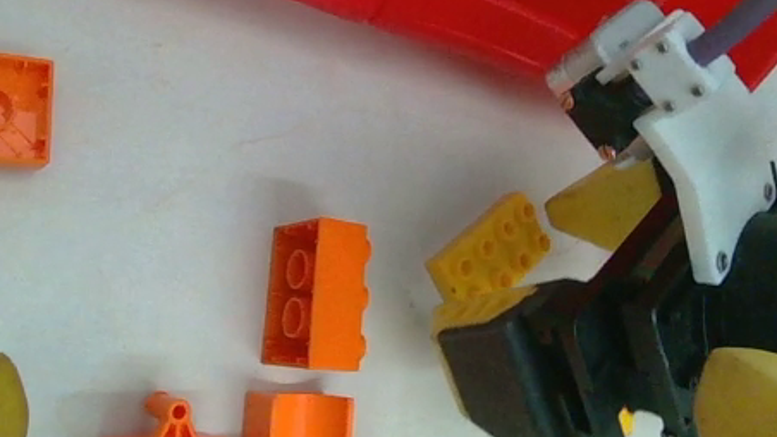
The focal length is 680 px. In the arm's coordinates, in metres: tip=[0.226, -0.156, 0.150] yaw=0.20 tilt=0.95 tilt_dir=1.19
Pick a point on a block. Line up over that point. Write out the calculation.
Block: pixel (315, 293)
Spot straight below the gripper: (83, 366)
Gap right in the picture ≈ 0.060 m
Gap up in the picture ≈ 0.021 m
Picture right, in the arm's axes = (cos(yaw), sin(yaw)) = (cos(0.20), sin(0.20)) = (0.980, 0.199)
Picture up, in the arm's axes = (-sin(yaw), cos(yaw)) = (-0.199, 0.980)
Move = gap right × picture right + gap up × picture up = 0.060 × (0.980, 0.199) + 0.021 × (-0.199, 0.980) = (0.055, 0.033) m
Target = tip + move = (0.226, -0.156) + (0.055, 0.033) = (0.281, -0.123) m
Distance to move = √(0.055² + 0.033²) = 0.064 m
Lined up before moving (within 0.02 m)? 0.064 ≥ 0.02, so no
